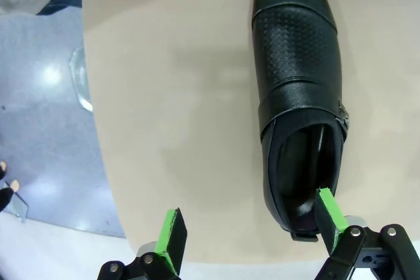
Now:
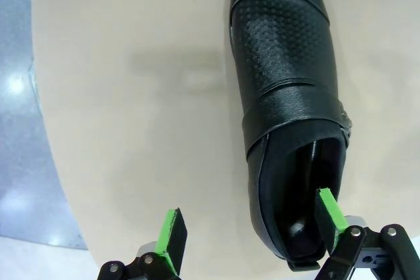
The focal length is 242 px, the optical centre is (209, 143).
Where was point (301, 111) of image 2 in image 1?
[301, 101]
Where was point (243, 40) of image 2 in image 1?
[261, 45]
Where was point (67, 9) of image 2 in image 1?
[116, 12]
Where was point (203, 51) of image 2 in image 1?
[231, 53]
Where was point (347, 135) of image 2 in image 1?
[343, 125]
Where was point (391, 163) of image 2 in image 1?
[399, 160]
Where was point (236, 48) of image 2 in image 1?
[255, 51]
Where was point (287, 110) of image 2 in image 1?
[290, 100]
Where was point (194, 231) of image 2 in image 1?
[216, 207]
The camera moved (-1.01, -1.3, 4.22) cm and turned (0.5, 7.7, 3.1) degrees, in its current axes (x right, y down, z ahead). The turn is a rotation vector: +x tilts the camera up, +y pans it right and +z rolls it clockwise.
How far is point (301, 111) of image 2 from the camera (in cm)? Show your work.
In image 1: (301, 101)
Lens distortion: too large to triangulate
Estimated depth: about 12.9 cm
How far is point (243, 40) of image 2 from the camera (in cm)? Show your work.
In image 1: (261, 45)
Lens distortion: too large to triangulate
Estimated depth: about 15.6 cm
